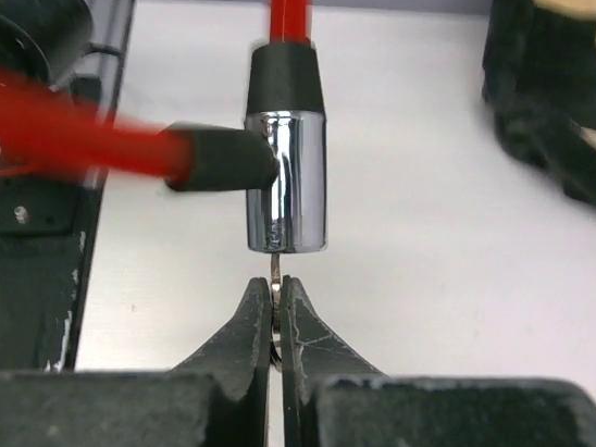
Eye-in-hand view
Query: Work out how far the point at column 322, row 309 is from the camera's viewpoint. Reply in plain English.
Result: The scene depth at the point at column 322, row 309 is 0.346 metres.
Query: Of the point at column 503, row 47 and the point at column 427, row 70, which one is farther from the camera? Reply in plain English.
Result: Measured from the camera, the farther of the point at column 427, row 70 and the point at column 503, row 47 is the point at column 427, row 70.
Query: How far away from the viewer does the point at column 492, row 282 sit? Reply in plain English.
Result: The picture puts the point at column 492, row 282 at a depth of 0.384 metres.
Query: From this vantage point, how far off is the point at column 294, row 227? Reply in plain English.
Result: The estimated depth of the point at column 294, row 227 from the camera is 0.132 metres.
Query: Is the point at column 458, row 85 or the point at column 206, row 278 the nearer one? Reply in plain English.
Result: Between the point at column 458, row 85 and the point at column 206, row 278, the one more in the foreground is the point at column 206, row 278.
Query: In three-dimensional space, how far apart are the point at column 458, row 85 and the point at column 322, row 309? Reply in plain English.
Result: The vector from the point at column 458, row 85 to the point at column 322, row 309 has a length of 0.352 metres.
Query: Please estimate how far the point at column 503, row 47 lies from the point at column 492, row 282. Reply in plain English.
Result: The estimated distance from the point at column 492, row 282 to the point at column 503, row 47 is 0.249 metres.
Query: How far is the point at column 427, row 70 away from the point at column 294, row 227? Reply in plain English.
Result: A string stretched from the point at column 427, row 70 to the point at column 294, row 227 would measure 0.501 metres.
